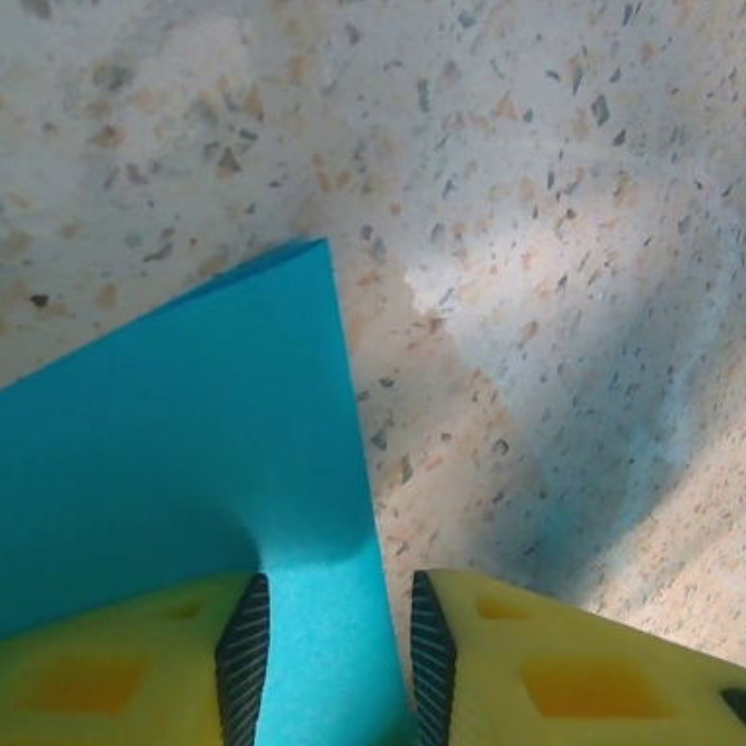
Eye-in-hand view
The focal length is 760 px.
<question>left or right to line up w/ the blue paper at 72,480?
a: right
b: left</question>
<answer>b</answer>
